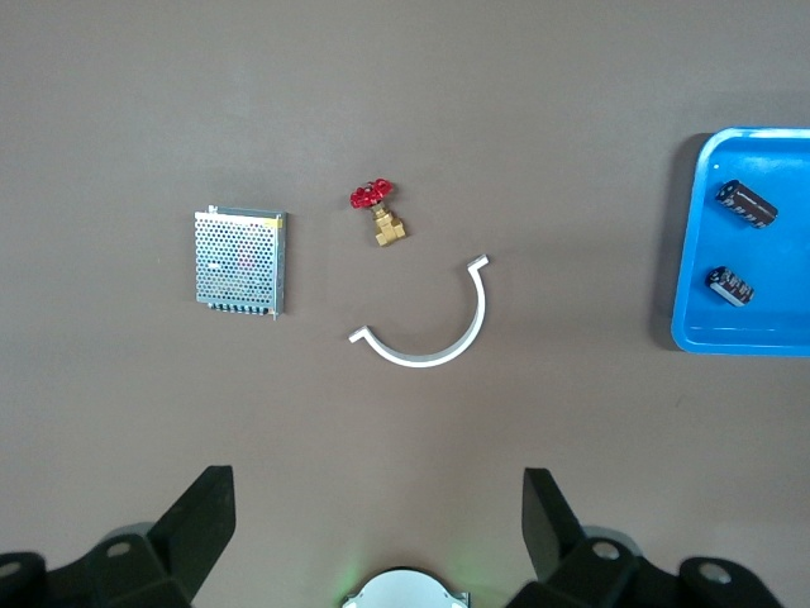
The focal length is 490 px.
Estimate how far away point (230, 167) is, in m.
0.60
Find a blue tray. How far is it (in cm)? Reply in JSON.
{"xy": [768, 158], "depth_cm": 57.1}
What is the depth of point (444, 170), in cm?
59.0
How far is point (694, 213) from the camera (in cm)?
55.9
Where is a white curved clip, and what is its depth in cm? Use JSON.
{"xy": [446, 355], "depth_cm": 62.3}
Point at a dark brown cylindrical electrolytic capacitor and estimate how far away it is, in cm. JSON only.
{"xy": [741, 199], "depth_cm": 55.6}
